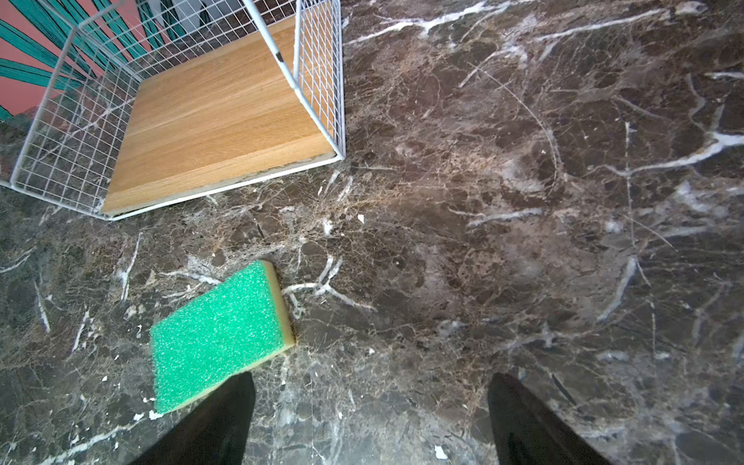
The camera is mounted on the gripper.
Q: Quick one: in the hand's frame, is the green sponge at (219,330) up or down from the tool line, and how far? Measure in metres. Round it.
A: It's 0.06 m down in the gripper's frame.
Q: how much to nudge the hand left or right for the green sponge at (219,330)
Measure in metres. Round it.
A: 0.12 m to the left, roughly.
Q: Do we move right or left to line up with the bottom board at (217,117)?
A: For the bottom board at (217,117), it's left.
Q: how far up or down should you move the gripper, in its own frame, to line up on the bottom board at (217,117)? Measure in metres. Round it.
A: You'd move 0.07 m up.
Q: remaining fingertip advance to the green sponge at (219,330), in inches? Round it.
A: Approx. 4 in.
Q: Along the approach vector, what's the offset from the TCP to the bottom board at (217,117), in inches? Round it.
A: The bottom board at (217,117) is 10 in ahead.
